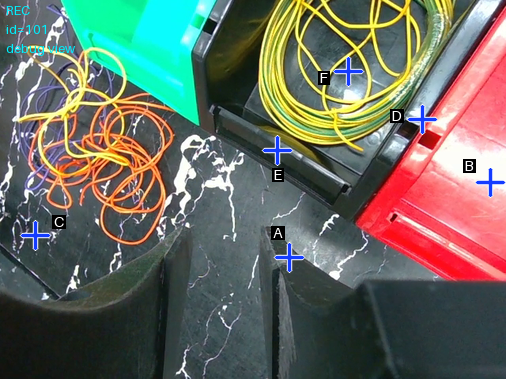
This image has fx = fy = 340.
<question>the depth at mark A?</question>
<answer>That's 10.3 cm.</answer>
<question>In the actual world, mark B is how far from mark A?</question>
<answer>It's about 16.8 cm.</answer>
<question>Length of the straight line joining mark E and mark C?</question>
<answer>Best guess: 28.9 cm.</answer>
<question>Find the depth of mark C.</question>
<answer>34.8 cm or so.</answer>
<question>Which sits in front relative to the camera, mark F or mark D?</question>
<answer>It looks like mark D is nearer.</answer>
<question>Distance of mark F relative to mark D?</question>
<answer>~9.4 cm</answer>
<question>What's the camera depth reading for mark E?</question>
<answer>Roughly 20.8 cm from the viewpoint.</answer>
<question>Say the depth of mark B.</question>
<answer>Mark B sits about 20.7 cm away.</answer>
